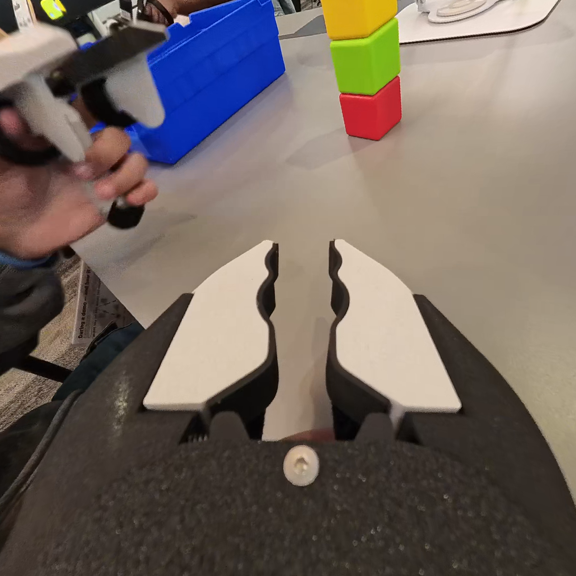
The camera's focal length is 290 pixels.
lens-to-point at [554, 258] distance (cm) ... 15.0
the point at [245, 358] range from camera (cm) ... 7.5
lens-to-point at [188, 306] distance (cm) ... 9.0
the point at [282, 289] camera depth (cm) ... 20.6
depth of the point at [410, 317] (cm) ... 8.4
